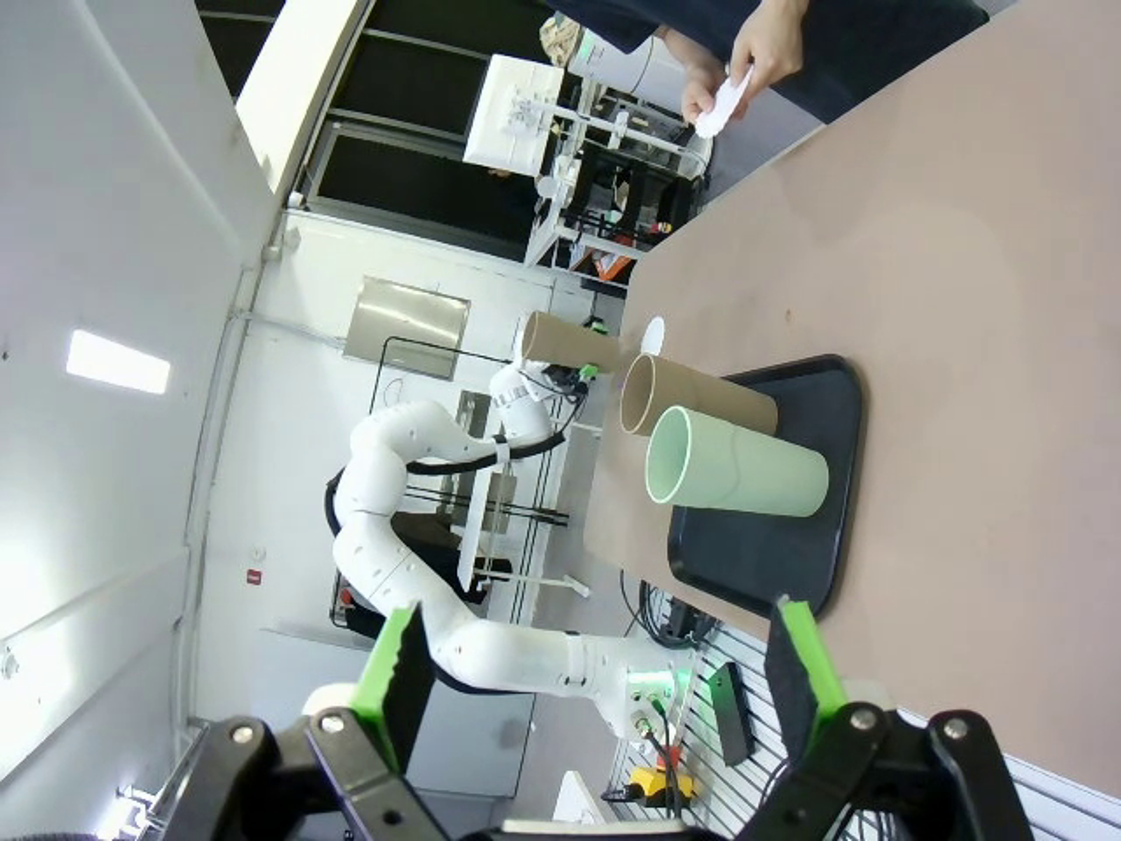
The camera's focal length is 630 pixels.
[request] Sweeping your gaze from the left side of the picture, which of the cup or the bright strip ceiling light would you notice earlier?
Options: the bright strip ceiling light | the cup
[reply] the bright strip ceiling light
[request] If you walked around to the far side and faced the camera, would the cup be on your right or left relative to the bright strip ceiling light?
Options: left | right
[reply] left
